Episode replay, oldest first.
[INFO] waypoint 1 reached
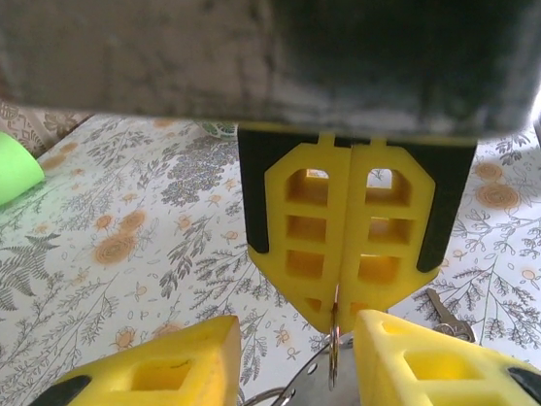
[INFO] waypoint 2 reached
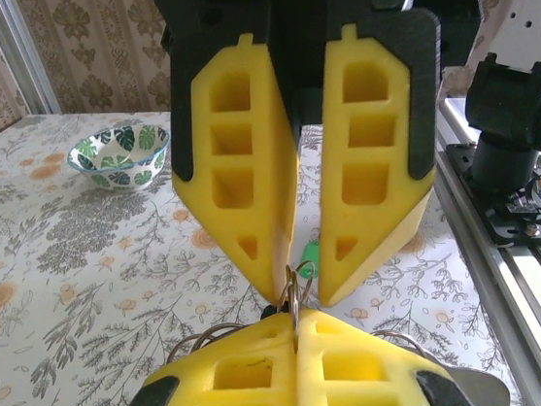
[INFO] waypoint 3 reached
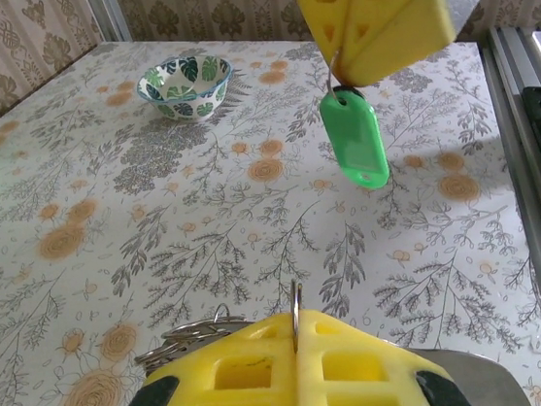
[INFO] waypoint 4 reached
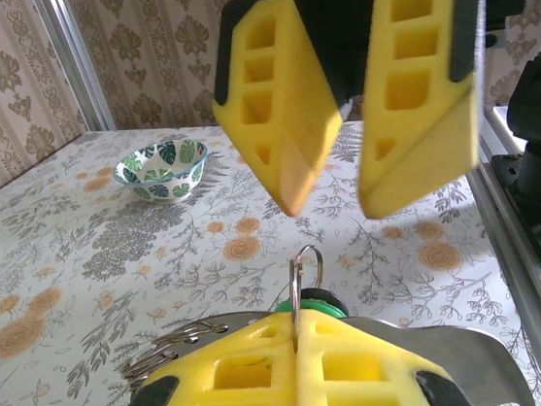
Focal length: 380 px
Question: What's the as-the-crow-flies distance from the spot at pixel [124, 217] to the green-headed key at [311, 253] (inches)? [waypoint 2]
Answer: Around 8.9 inches.

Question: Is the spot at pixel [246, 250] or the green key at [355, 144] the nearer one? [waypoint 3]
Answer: It looks like the green key at [355, 144] is nearer.

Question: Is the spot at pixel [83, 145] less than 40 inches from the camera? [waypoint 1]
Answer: yep

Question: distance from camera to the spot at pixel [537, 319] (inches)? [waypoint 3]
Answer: It's 10.5 inches away.

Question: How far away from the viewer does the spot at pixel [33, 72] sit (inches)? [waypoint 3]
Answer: The spot at pixel [33, 72] sits about 25.8 inches away.

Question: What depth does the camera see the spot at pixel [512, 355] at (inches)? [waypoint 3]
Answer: Somewhere near 9.9 inches.

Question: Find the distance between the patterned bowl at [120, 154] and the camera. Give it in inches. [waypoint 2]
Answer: Roughly 20.8 inches.

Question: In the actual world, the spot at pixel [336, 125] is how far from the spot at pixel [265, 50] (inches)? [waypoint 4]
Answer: Close to 1.8 inches.

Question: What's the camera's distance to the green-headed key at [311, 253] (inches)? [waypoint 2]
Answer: Roughly 14.7 inches.

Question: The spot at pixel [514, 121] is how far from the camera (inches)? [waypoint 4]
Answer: Approximately 13.8 inches.

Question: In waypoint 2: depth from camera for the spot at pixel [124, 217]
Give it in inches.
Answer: Depth: 17.6 inches.

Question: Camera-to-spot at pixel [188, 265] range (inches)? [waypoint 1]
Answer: Close to 14.8 inches.

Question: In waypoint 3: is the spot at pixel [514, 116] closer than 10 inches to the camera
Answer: nope

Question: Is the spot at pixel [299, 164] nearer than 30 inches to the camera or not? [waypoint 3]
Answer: yep

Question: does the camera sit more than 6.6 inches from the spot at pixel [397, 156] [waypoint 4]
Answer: nope

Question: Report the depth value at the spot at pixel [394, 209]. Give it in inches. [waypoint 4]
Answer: 3.8 inches or so.

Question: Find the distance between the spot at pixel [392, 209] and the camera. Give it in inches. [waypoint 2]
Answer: 3.3 inches.

